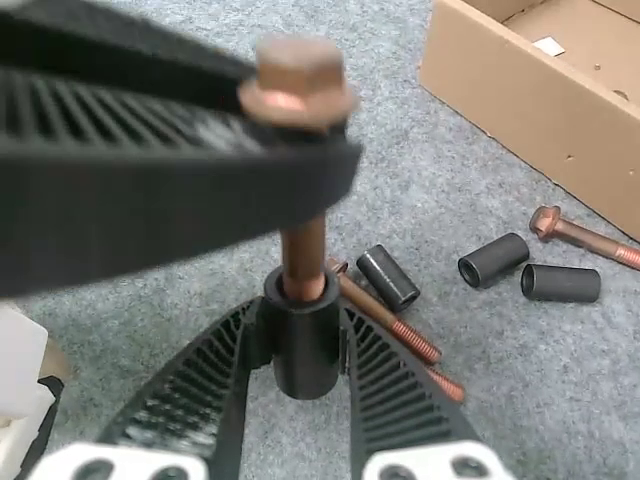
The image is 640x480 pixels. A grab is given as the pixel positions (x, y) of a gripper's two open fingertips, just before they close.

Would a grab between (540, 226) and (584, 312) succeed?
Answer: No

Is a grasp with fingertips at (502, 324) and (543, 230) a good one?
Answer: No

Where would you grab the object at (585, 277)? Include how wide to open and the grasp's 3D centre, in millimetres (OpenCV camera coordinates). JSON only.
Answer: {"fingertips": [[501, 231], [536, 319]], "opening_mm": 53, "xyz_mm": [109, 21, 246]}

